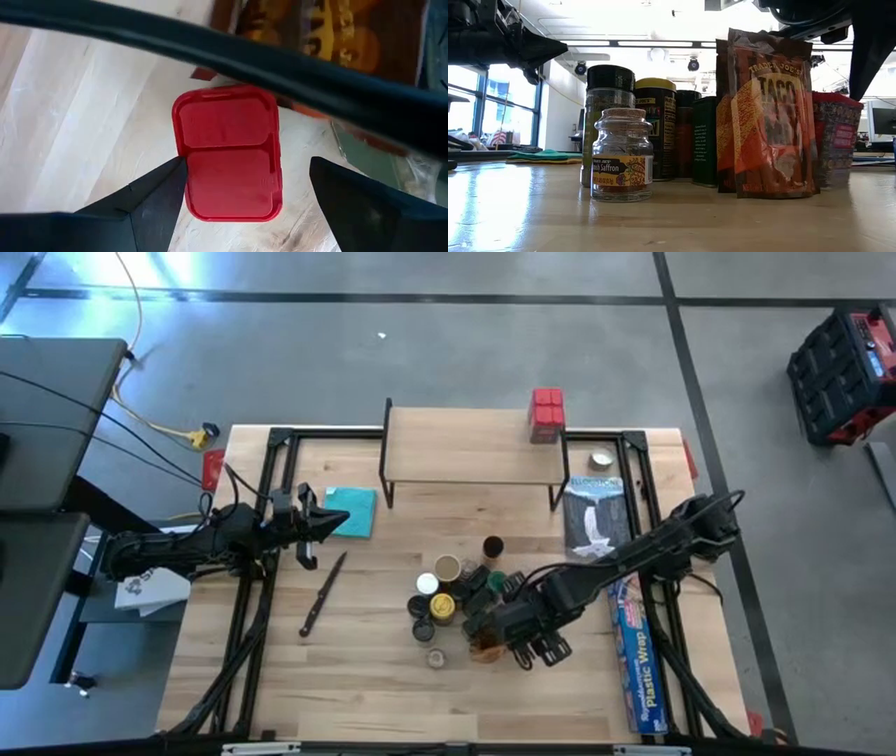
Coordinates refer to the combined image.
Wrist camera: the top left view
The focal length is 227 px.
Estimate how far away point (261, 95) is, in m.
0.099
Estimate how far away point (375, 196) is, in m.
0.067
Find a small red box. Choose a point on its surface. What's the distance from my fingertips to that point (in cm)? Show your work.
Where the fingertips would meet: at (249, 165), depth ≈ 10.9 cm
Small red box: at (230, 163), depth ≈ 10.8 cm
Ahead = object depth - fingertip depth = 10.8 - 10.9 = -0.1 cm
Right of the fingertips ≈ -0.9 cm
Down from the fingertips ≈ -0.1 cm
Total distance = sqrt(ahead^2 + right^2 + down^2) = sqrt((-0.1)^2 + (-0.9)^2 + (-0.1)^2) = 0.9 cm
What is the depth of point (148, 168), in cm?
19.3
